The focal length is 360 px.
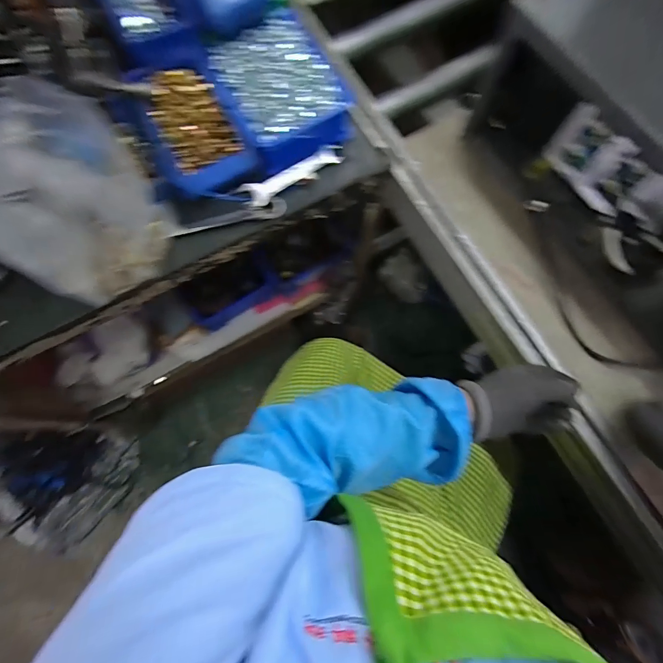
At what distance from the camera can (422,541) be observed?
0.810 ft

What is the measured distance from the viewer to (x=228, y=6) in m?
0.482

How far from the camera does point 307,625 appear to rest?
17.0 cm

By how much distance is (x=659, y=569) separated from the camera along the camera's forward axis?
43.5 cm

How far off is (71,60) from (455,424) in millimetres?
606

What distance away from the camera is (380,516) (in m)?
0.259

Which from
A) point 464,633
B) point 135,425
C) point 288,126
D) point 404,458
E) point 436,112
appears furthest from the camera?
point 135,425

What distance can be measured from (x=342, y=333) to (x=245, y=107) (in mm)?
926

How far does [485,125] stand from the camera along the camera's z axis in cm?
53.9

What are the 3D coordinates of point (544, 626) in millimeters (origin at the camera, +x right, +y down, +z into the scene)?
(115, 160, 188)

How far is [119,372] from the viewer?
0.776 metres

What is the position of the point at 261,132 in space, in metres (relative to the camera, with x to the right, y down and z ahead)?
(-0.094, -0.266, 0.487)

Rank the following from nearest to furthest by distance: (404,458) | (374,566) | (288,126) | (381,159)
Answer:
(374,566)
(404,458)
(288,126)
(381,159)

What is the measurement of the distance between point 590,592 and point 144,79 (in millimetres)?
1355

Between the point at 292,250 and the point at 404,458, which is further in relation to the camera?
the point at 292,250

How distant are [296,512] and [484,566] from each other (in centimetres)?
13.2

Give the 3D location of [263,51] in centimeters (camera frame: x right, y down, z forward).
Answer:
(-9.7, -39.5, 51.8)

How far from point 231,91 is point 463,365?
3.309 ft

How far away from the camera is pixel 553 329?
1.611 feet

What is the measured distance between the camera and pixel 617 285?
48.7cm

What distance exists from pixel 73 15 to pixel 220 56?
171 mm

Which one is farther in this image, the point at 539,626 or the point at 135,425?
the point at 135,425

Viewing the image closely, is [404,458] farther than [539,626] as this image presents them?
Yes
